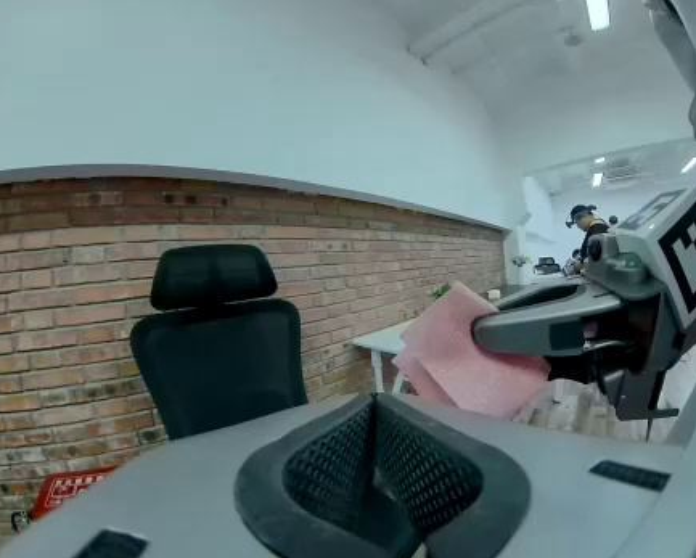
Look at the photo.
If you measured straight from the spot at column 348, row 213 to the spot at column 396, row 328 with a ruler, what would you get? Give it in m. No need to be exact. 0.7 m
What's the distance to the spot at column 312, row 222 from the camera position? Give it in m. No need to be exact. 1.1 m
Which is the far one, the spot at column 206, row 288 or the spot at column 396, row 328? the spot at column 396, row 328
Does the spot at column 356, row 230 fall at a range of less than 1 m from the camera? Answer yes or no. no
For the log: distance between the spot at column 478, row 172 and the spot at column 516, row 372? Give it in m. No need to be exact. 2.6 m
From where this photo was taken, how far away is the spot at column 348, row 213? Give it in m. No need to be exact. 1.2 m
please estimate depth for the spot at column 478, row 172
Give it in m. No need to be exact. 2.1 m
